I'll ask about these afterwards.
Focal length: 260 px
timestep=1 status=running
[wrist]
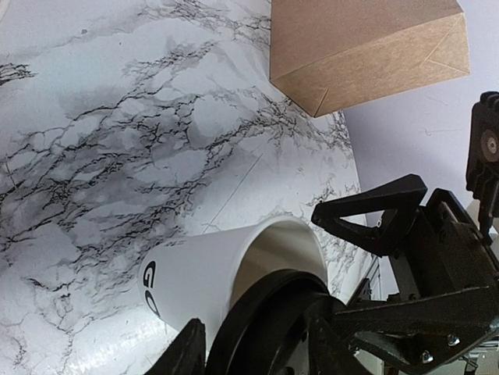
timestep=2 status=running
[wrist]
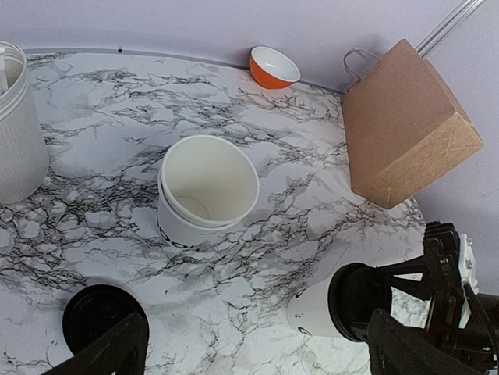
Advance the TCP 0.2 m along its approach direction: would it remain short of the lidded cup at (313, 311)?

No.

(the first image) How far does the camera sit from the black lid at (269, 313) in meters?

Maybe 0.09 m.

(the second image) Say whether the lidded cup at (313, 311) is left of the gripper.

No.

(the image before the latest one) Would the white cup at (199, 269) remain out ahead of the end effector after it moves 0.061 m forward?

No.

